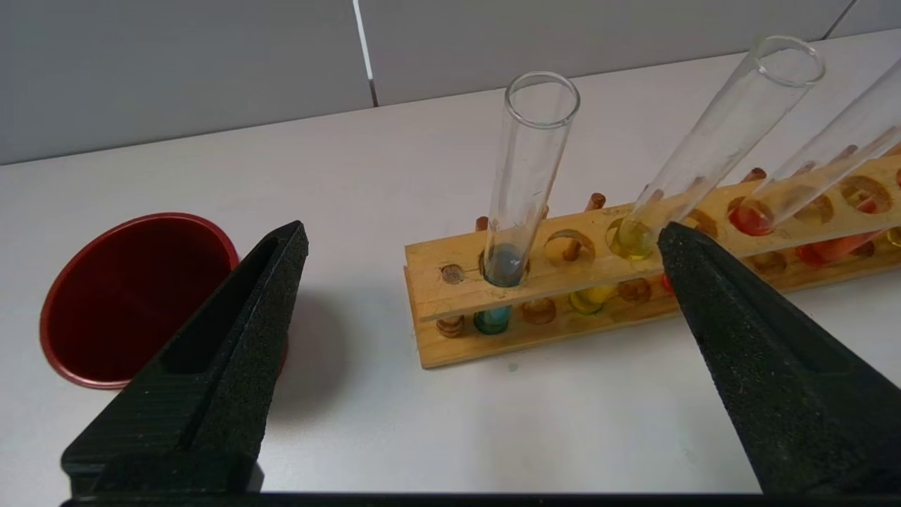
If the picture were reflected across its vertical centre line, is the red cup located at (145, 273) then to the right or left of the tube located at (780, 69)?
right

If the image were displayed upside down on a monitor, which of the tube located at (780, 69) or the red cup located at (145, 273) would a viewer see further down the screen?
the tube

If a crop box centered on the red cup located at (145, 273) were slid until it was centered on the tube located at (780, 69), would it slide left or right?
right

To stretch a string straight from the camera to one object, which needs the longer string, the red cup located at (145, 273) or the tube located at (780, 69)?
the red cup

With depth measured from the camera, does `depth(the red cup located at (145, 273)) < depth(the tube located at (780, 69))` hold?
no

